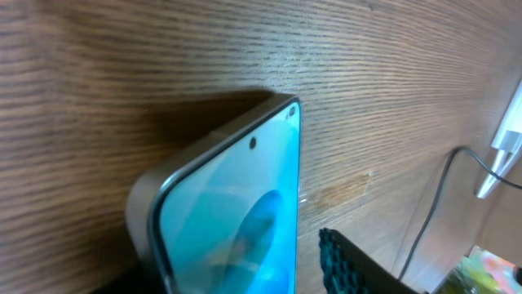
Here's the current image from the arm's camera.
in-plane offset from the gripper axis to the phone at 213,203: 1.1 centimetres left, 3.2 centimetres up.
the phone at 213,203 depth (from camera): 6.3 centimetres.
